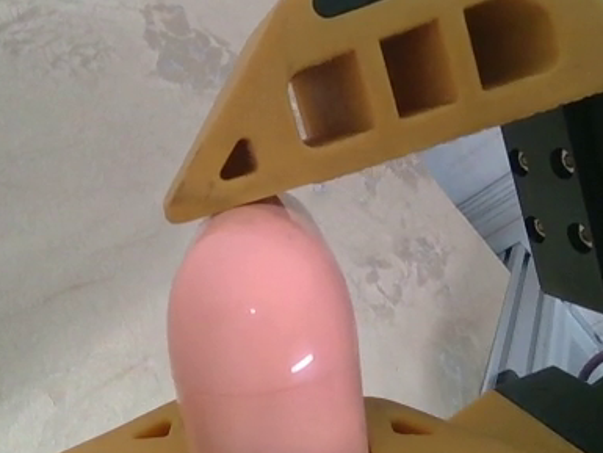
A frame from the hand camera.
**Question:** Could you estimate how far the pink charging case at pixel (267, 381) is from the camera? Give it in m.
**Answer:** 0.061 meters.

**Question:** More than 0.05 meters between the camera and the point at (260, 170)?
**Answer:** Yes.

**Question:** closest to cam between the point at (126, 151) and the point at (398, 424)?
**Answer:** The point at (398, 424).

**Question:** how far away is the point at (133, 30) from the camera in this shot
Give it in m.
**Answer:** 0.401 meters.

